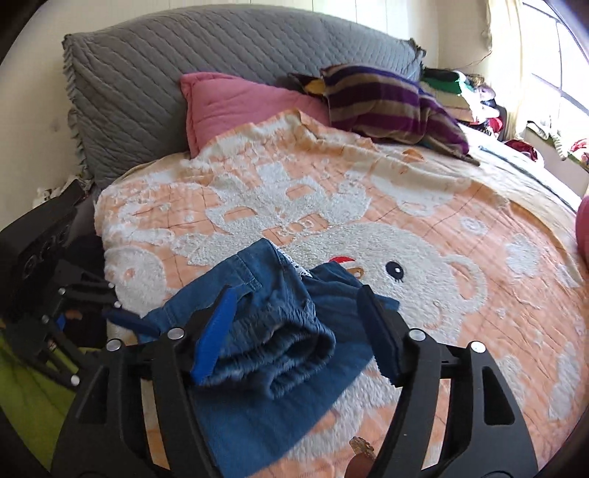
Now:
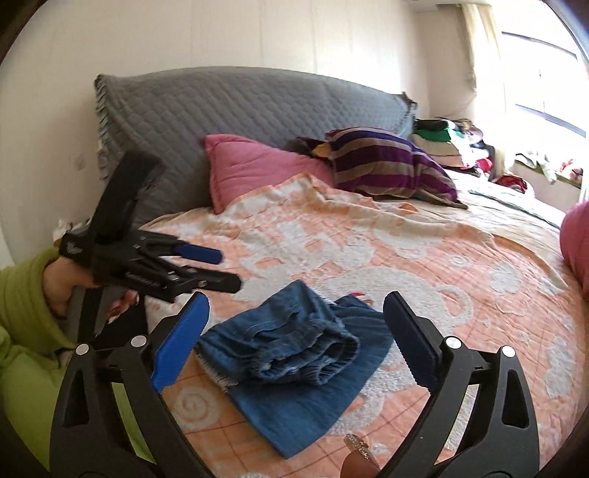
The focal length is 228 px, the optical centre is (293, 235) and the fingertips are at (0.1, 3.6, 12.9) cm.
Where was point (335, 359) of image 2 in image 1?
[299, 362]
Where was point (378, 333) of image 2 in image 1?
[360, 326]
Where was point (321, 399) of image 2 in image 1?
[275, 417]
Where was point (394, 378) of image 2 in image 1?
[380, 387]
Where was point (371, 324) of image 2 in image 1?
[355, 310]
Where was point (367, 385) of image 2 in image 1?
[343, 397]
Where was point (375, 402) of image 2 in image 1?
[350, 421]
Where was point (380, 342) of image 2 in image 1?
[362, 339]
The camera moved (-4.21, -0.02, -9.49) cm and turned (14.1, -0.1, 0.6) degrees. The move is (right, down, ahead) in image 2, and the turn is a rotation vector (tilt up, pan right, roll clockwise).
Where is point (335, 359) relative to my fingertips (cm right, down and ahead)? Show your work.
Match in image 1: (299, 362)
Lens distortion: large, but it mostly cancels out here
Without the rotation = (299, 362) rotated by (-14.1, 0.1, -0.6) degrees = (303, 449)
Shift in y = 449 − 359 = 90 px
Pixels from centre = 449 − 235 = 214 px
Depth = (focal length × move down − pixels from centre × move ahead) / shift = (228 × (-0.02) − 214 × (-9.49)) / 90 = (-4.56 − (-2030.86)) / 90 = 2026.3 / 90 = 22.5 cm
Right of the camera ≈ 4.7 cm
Down from the camera ≈ 14.0 cm
Offset = (right, down, depth) − fingertips = (4.7, 14.0, 22.5) − (0.1, 3.6, 12.9) = (4.6, 10.4, 9.6) cm
Would the fingertips close on that exact spot? no
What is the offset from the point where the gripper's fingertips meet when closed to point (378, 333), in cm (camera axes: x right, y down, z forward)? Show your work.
Match in image 1: (360, 326)
Lens distortion: too large to triangulate
Depth ≈ 26.1 cm
Right of the camera ≈ 11.1 cm
Down from the camera ≈ 12.8 cm
Offset = (right, down, depth) − fingertips = (11.1, 12.8, 26.1) − (0.1, 3.6, 12.9) = (11.0, 9.2, 13.2) cm
Would the fingertips close on that exact spot? no
